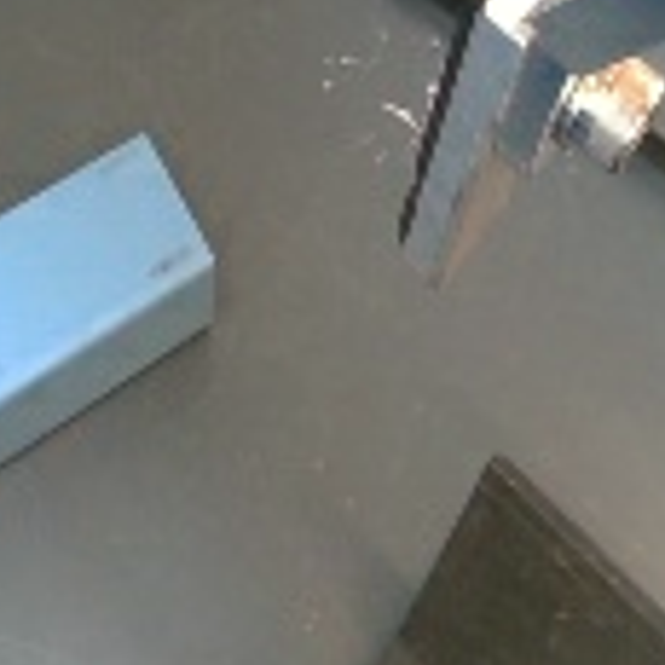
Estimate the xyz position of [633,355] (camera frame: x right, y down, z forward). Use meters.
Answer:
(0.082, 0.004, 0.274)

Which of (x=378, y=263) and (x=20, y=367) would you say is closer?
(x=20, y=367)

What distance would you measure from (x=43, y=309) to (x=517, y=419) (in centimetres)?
12.9

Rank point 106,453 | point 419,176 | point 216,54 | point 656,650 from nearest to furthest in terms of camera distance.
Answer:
1. point 419,176
2. point 656,650
3. point 106,453
4. point 216,54

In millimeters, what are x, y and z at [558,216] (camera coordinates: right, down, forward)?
(67, -27, 290)

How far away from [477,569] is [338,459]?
0.047m

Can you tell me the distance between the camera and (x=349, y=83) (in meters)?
0.302

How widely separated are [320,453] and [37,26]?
14.9 cm

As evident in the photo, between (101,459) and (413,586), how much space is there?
82 millimetres

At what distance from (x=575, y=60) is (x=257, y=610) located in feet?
0.483

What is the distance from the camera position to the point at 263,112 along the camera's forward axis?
0.292 m

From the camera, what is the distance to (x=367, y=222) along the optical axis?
0.919 feet

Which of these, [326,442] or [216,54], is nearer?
[326,442]

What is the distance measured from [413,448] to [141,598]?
0.077m

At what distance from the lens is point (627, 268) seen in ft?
0.938

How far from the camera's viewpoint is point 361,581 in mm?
236

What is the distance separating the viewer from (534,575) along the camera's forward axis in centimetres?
21.0

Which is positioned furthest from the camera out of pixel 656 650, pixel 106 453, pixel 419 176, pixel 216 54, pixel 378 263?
pixel 216 54

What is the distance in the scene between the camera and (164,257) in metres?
0.234

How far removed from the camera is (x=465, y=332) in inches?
10.58

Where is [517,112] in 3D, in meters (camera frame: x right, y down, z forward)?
(0.023, -0.021, 0.119)

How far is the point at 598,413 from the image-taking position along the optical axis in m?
0.265

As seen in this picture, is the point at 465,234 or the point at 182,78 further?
the point at 182,78
